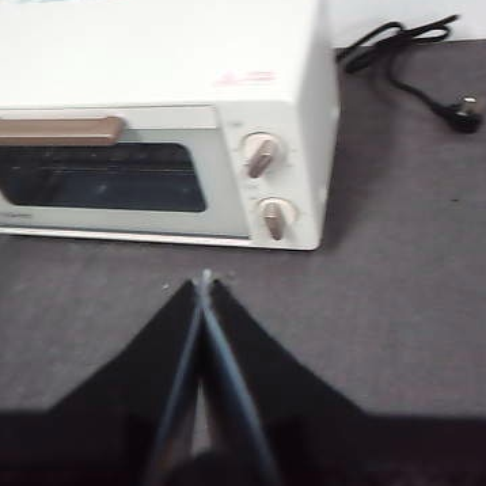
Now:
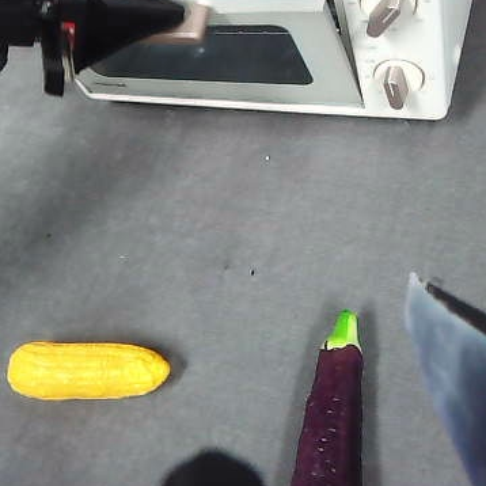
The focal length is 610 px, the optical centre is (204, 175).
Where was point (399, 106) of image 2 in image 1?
[279, 237]
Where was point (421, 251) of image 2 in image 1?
hidden
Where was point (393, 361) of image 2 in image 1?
hidden
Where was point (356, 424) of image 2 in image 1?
out of view
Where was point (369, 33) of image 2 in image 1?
[250, 175]
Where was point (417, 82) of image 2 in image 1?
[292, 216]
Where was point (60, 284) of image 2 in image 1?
out of view
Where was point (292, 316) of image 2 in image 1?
hidden
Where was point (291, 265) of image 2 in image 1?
hidden
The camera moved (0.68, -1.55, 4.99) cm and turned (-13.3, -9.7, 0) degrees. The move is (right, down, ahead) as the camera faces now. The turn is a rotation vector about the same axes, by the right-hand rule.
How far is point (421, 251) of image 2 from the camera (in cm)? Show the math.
In image 1: hidden, so can't triangulate
Estimated depth ~ 46.4 cm
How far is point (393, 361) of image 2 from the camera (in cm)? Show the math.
In image 1: hidden, so can't triangulate
Estimated depth ~ 42.7 cm
